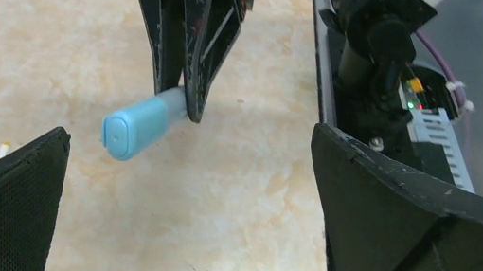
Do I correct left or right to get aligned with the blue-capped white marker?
Left.
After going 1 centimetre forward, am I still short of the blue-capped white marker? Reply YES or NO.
YES.
